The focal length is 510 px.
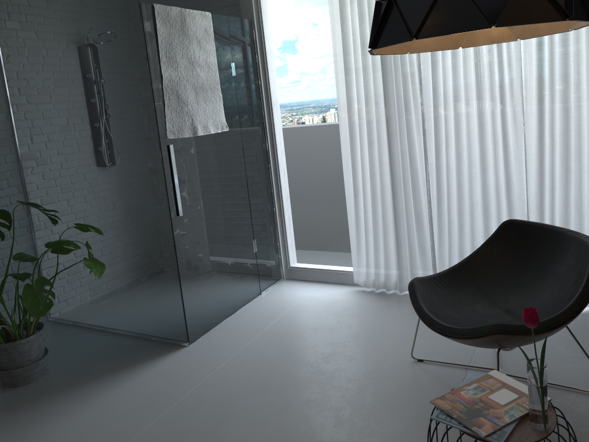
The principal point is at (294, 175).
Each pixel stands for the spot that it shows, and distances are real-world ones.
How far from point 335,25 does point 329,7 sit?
0.14 metres

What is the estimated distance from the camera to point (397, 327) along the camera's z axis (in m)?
3.15

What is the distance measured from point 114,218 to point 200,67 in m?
1.15

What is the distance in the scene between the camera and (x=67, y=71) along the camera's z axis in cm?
330

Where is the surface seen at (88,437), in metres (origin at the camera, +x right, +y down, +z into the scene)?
(-0.97, 1.23, 2.39)

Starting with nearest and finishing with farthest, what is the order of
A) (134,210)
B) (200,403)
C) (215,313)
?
(200,403) < (134,210) < (215,313)

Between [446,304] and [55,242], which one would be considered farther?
[55,242]

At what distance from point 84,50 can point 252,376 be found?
2.21 meters

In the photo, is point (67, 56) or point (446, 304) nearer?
point (446, 304)

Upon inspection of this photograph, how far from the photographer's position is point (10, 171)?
366cm

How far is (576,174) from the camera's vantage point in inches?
118

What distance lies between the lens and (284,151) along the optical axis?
4085 millimetres

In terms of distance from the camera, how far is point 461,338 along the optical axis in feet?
7.24

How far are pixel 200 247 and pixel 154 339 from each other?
0.68 metres

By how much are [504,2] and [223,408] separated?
7.24 ft

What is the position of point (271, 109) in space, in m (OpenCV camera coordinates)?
(-0.18, -0.52, 4.02)

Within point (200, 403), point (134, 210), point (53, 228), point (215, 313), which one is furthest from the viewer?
point (53, 228)

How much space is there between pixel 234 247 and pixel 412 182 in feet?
4.37

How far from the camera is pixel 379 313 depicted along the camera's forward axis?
338 centimetres

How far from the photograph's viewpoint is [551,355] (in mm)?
2660

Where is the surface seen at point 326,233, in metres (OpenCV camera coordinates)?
(0.26, 0.46, 4.03)

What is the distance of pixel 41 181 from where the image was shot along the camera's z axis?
11.9ft

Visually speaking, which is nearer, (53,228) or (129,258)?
(129,258)
